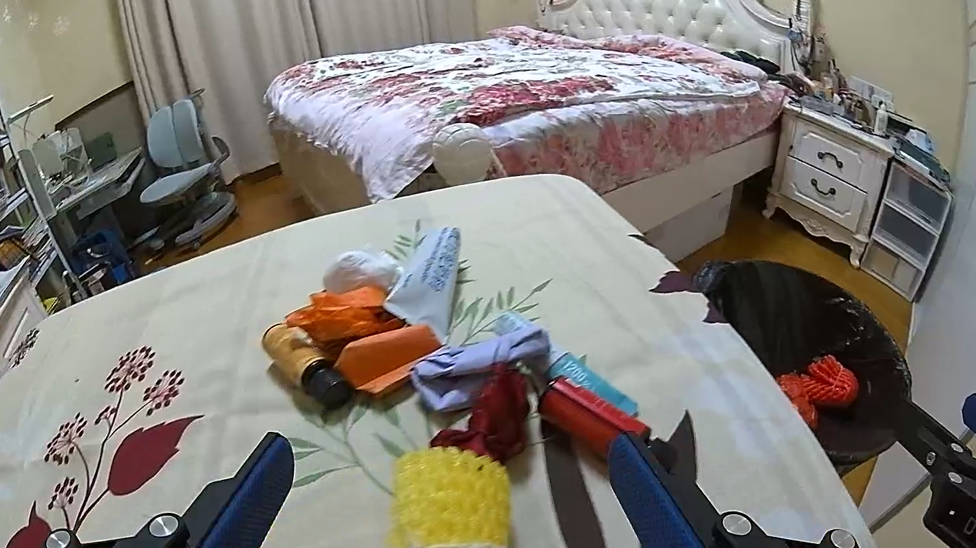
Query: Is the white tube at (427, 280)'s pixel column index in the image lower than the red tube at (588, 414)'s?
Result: yes
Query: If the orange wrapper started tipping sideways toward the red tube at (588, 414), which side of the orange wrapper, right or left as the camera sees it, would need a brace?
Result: right
